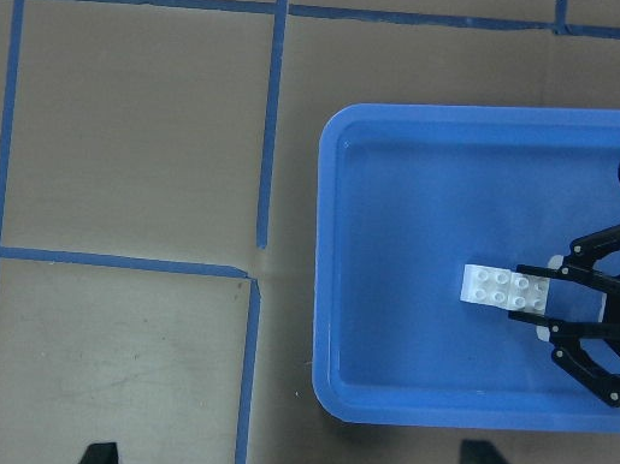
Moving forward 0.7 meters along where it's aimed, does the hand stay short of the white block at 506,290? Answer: no
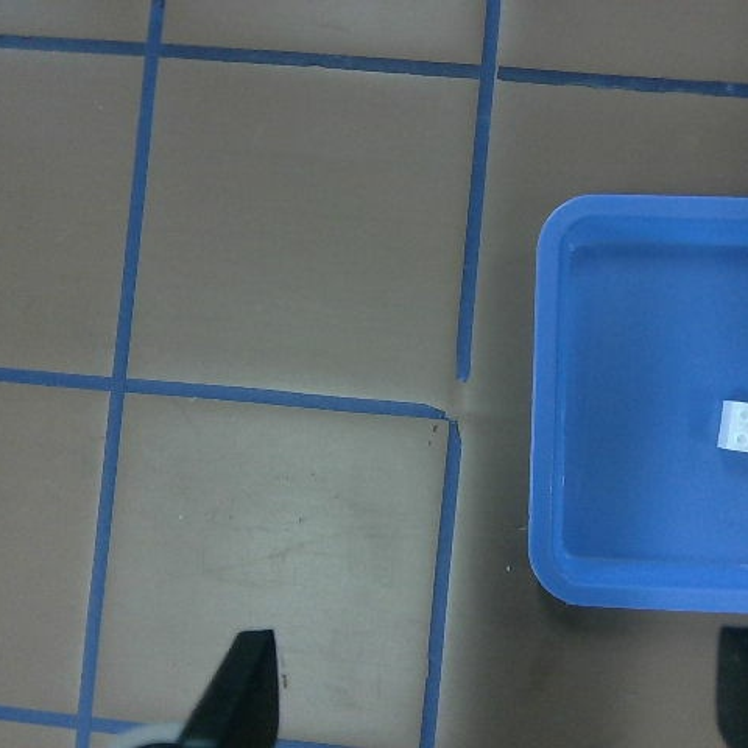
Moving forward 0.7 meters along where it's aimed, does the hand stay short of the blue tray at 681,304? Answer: no
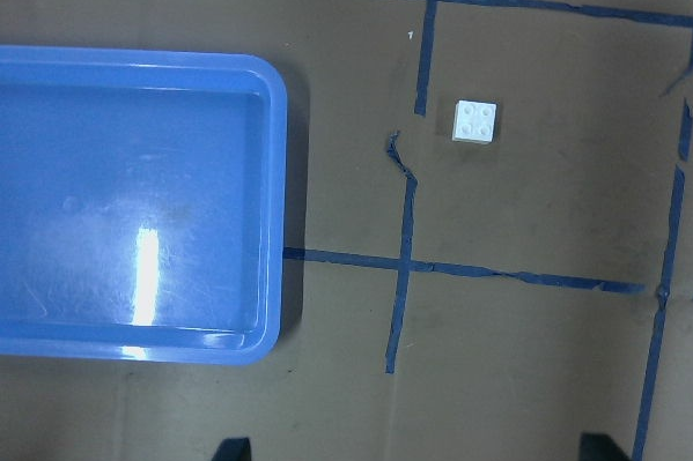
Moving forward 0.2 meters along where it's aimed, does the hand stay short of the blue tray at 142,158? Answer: yes
